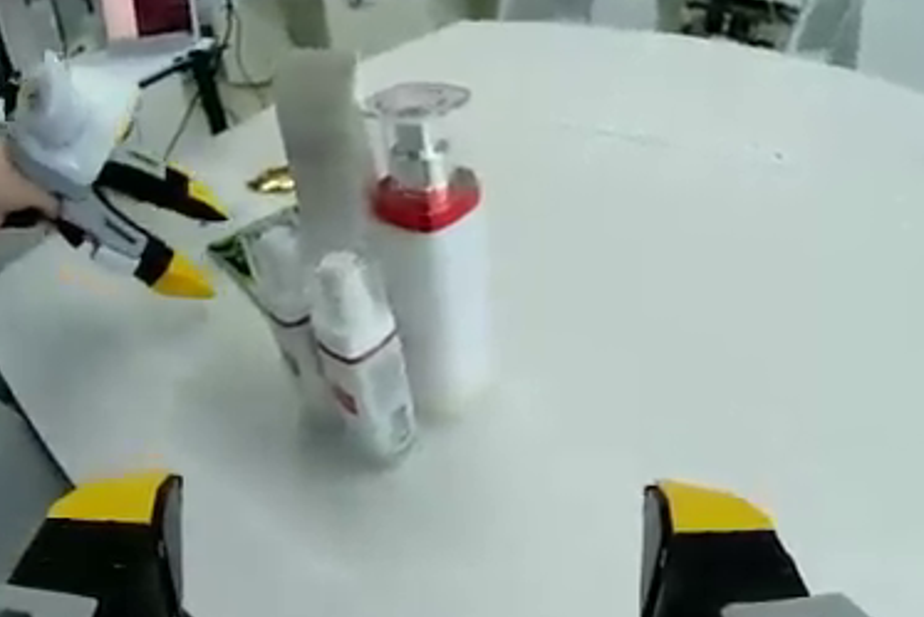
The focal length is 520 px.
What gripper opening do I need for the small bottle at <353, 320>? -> approx. 3cm
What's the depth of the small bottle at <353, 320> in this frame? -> approx. 20cm
